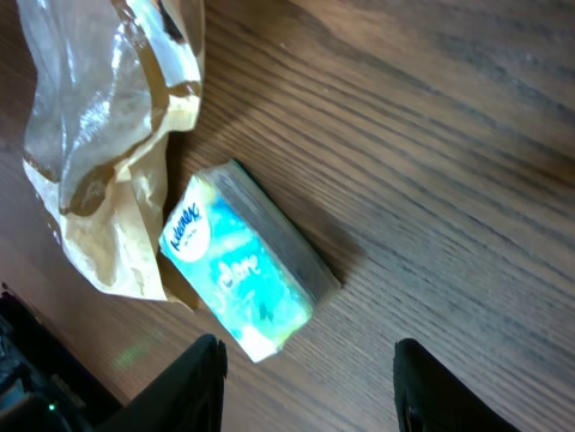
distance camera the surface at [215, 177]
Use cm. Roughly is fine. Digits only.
16
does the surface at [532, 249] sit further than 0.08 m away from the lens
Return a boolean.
true
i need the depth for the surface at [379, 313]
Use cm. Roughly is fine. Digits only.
16
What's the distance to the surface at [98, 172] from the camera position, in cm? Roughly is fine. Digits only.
15
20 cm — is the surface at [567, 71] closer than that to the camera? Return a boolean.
true
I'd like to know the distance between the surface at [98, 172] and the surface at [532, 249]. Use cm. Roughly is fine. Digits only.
15
